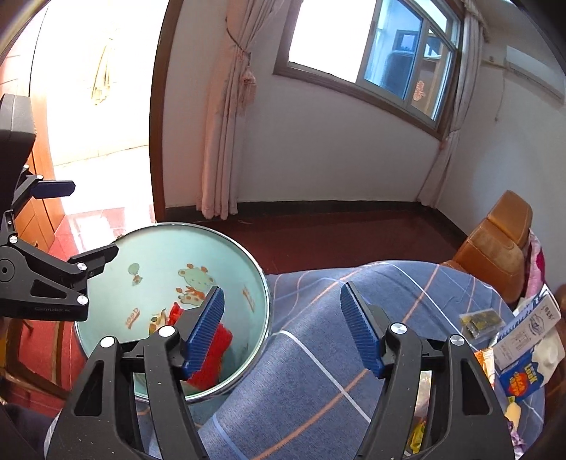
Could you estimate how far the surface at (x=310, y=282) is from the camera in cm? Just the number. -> 29
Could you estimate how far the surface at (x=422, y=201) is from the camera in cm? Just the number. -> 202
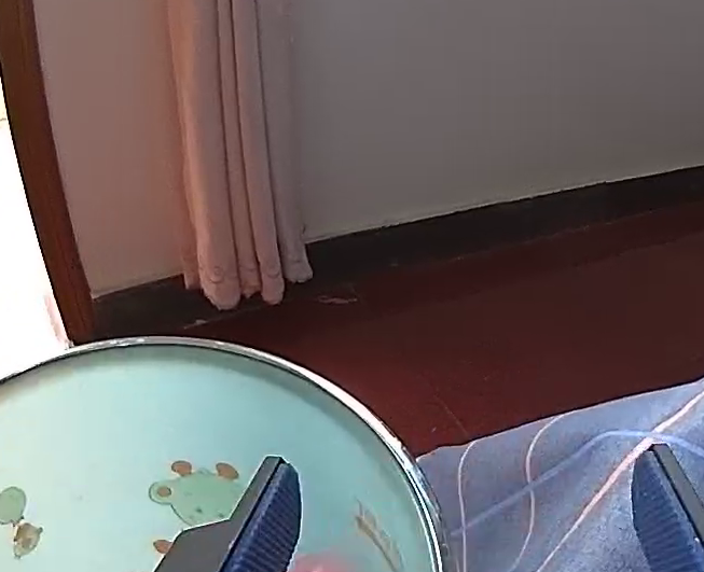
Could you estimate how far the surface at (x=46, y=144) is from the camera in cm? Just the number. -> 98
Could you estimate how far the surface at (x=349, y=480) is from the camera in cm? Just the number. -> 25
